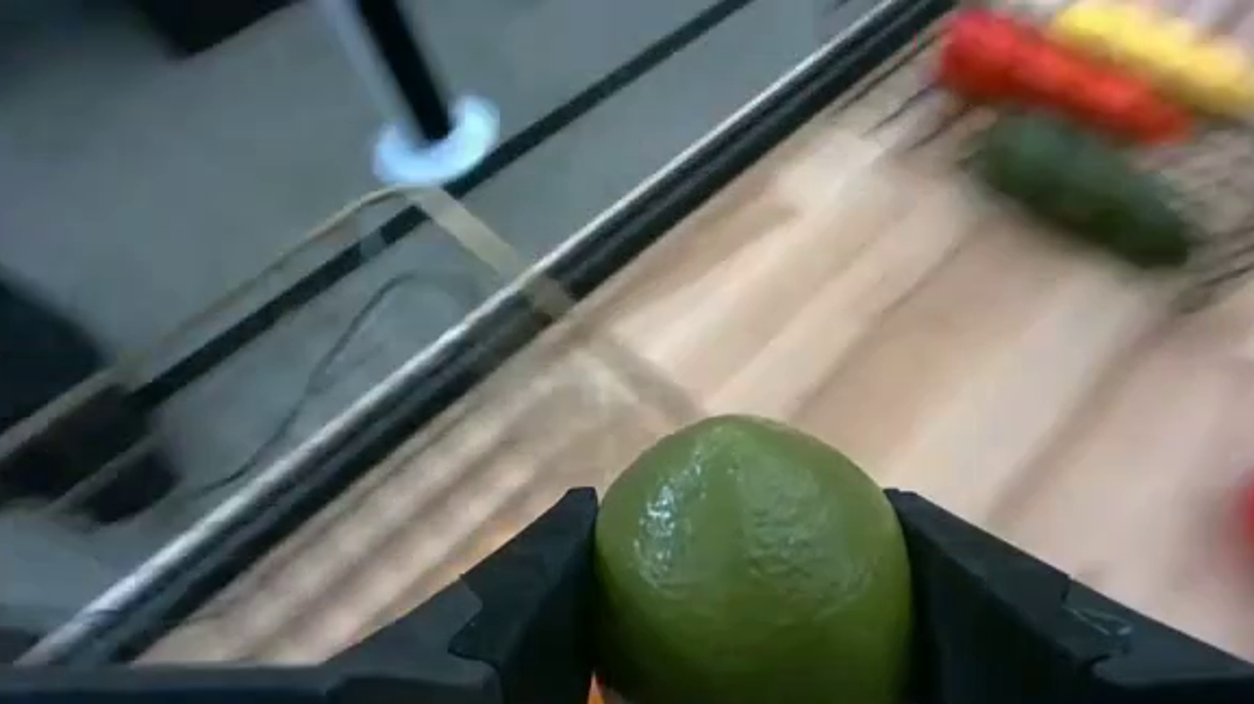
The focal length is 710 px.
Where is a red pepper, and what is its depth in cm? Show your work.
Location: (1005, 66)
Endpoints: (943, 46), (1179, 106)
Size in the image = √((1179 - 943)² + (106 - 46)²) = 244 px
True size ≈ 13.8 cm
Depth = focal length · true size / size in the image = 710 · 13.8 / 244 = 40.2 cm
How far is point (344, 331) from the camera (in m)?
1.487
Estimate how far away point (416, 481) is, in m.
0.352
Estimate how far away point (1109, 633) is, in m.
0.062
